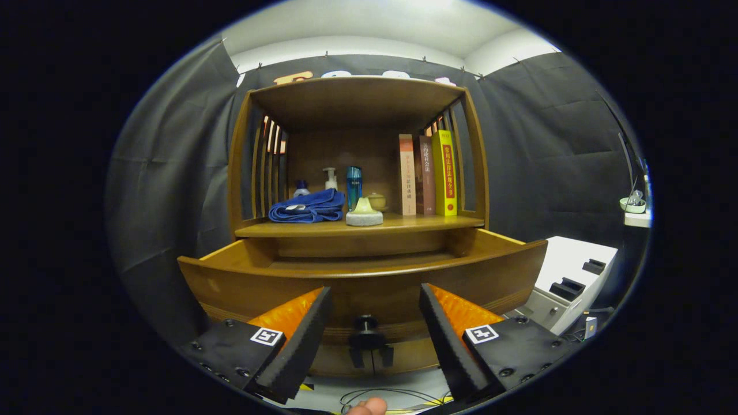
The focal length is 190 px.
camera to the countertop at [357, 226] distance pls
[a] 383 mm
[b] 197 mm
a
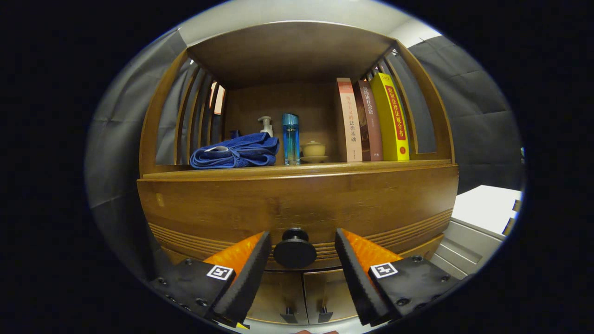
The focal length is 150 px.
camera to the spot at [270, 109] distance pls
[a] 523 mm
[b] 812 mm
a
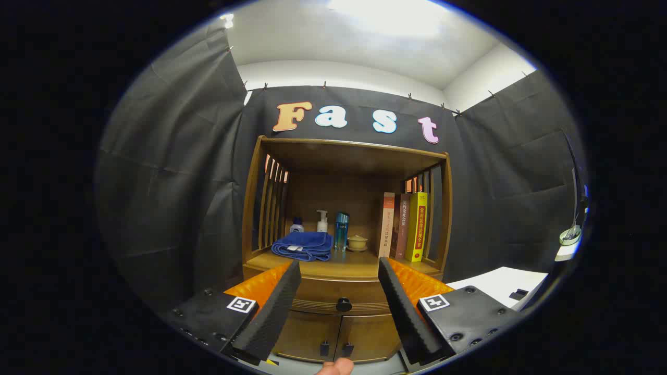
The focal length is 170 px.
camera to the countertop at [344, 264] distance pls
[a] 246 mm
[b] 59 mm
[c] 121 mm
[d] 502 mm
d
